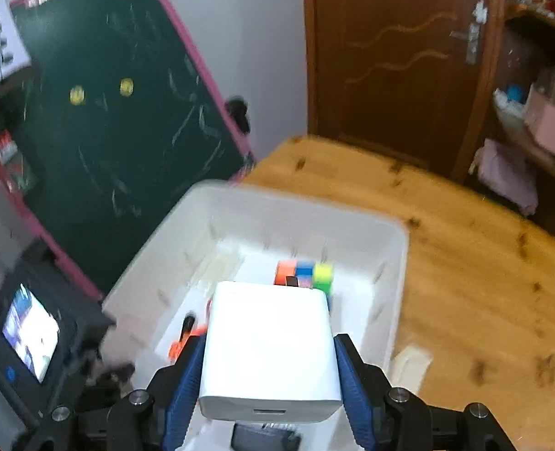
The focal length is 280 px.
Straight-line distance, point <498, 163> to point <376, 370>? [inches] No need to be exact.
46
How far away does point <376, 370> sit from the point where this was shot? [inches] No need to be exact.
3
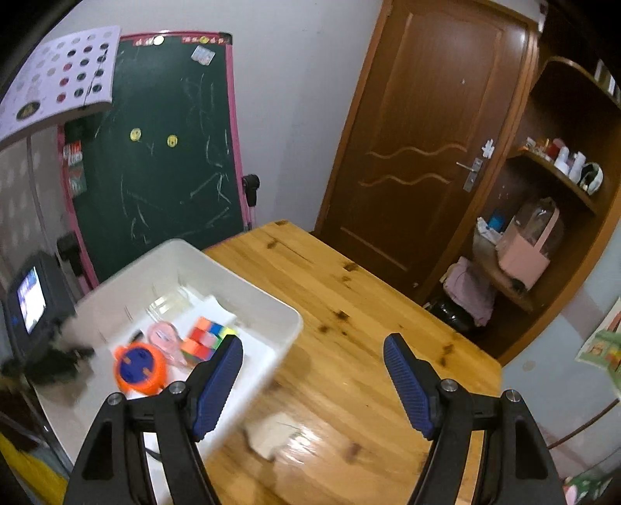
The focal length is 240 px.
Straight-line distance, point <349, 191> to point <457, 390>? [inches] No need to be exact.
59
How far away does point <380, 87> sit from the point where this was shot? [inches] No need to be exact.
40
